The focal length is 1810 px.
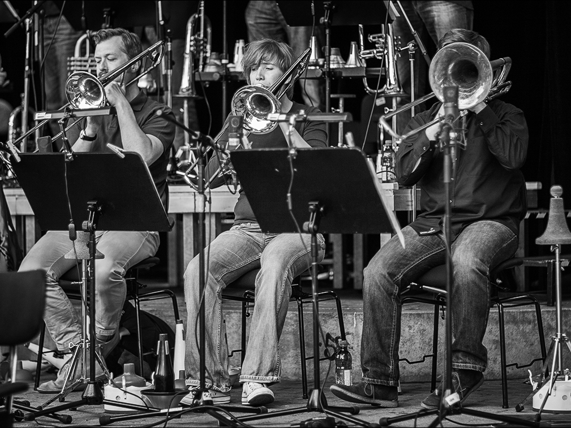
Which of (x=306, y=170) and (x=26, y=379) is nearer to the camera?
(x=306, y=170)

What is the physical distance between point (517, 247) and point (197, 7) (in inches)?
184

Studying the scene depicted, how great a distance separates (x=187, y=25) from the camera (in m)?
12.2

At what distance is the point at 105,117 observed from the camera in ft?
29.5

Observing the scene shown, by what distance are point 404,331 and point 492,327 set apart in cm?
44

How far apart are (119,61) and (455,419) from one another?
8.62ft

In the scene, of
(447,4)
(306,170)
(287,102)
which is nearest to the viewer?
(306,170)

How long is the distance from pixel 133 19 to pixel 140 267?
340cm

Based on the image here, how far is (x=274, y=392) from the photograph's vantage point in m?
8.71

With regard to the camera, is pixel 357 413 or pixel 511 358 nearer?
pixel 357 413

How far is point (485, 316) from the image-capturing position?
7.47m

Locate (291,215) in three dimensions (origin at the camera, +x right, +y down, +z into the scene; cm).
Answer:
(2, 1, 691)

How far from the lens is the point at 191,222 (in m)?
10.7

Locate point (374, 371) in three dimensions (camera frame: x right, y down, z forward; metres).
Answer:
(0.38, 0.67, 7.69)

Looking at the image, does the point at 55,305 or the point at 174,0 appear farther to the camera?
the point at 174,0

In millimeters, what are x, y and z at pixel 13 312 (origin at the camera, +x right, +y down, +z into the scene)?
(-881, 320, 5855)

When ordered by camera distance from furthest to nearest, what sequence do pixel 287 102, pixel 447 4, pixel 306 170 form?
pixel 447 4 → pixel 287 102 → pixel 306 170

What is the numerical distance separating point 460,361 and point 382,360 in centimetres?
38

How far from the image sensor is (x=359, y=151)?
6322 mm

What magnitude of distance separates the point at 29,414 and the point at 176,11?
5.08 m

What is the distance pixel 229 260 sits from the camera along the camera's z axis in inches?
318

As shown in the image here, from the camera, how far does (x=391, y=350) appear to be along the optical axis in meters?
7.74

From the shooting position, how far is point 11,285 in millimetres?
5914
